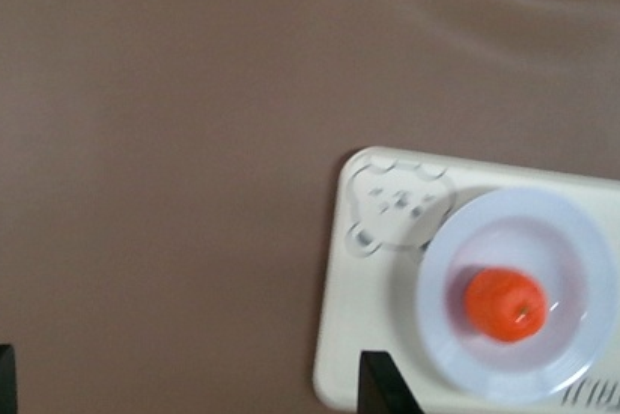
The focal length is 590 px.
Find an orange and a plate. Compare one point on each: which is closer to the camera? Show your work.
Orange: pixel (503, 303), depth ≈ 56.9 cm
Plate: pixel (575, 246), depth ≈ 62.6 cm
Comparison: 56.9 < 62.6
Closer: orange
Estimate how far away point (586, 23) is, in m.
0.63
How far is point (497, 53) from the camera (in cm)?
62.1
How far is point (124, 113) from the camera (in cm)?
57.4
